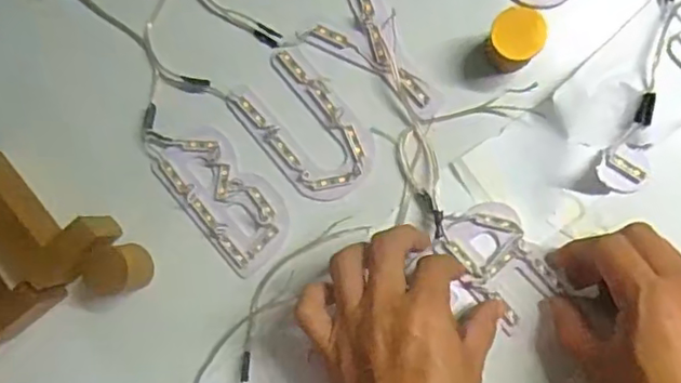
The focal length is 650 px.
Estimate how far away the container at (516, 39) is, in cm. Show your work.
Edges: (516, 5), (516, 70)
Physical size: about 4.2 cm
Size in the image = 70 - 5 = 65 px
Depth = focal length * physical size / size in the image = 650 * 4.2 / 65 = 42.0 cm
